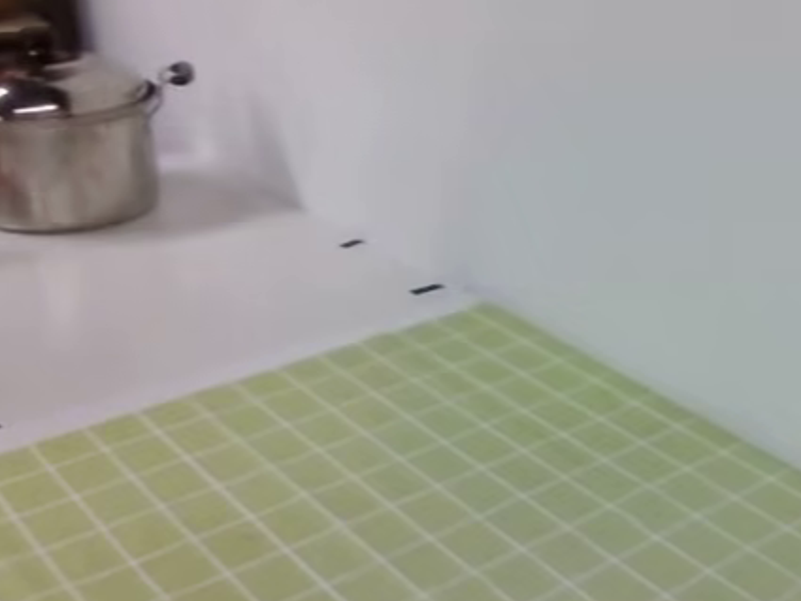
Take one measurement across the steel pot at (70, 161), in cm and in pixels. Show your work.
True span ~ 19.6 cm
Edge pixels: (89, 55), (89, 228)
Apparent span = 228 - 55 = 173 px
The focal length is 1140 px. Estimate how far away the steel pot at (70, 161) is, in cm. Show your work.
Depth = focal length * true span / apparent span = 1140 * 19.6 / 173 = 129.2 cm
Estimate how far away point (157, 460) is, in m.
0.823
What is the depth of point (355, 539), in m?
0.746
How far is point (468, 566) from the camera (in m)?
0.726
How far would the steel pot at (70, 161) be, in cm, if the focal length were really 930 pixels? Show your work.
Depth = focal length * true span / apparent span = 930 * 19.6 / 173 = 105.4 cm
